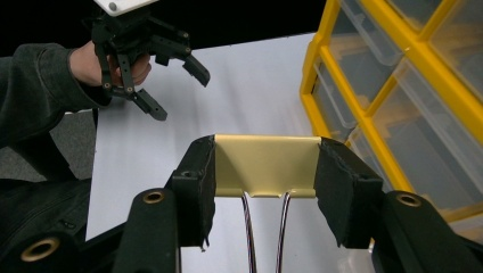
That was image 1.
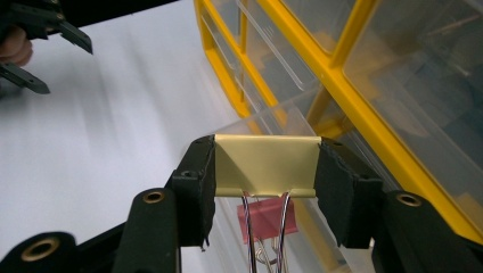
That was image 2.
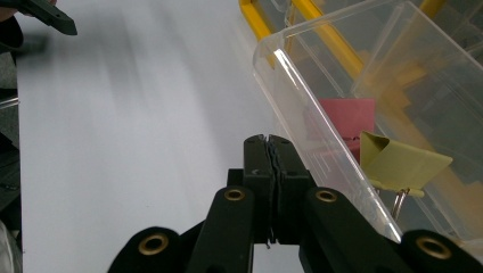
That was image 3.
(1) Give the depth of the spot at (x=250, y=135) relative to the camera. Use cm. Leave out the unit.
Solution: 30.5
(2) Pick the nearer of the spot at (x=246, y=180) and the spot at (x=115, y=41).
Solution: spot at (x=246, y=180)
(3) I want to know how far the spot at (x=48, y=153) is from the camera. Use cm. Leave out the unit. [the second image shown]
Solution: 35.5
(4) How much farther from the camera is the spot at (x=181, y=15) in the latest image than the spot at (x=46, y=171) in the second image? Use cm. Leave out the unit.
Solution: 5.9
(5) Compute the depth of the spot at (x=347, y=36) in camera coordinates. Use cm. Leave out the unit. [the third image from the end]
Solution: 28.4
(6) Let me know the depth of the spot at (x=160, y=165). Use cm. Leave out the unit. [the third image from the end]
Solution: 37.0
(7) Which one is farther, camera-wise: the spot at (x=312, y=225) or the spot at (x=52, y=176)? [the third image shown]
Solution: spot at (x=52, y=176)
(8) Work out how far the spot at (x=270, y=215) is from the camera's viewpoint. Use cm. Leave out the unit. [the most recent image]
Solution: 8.0
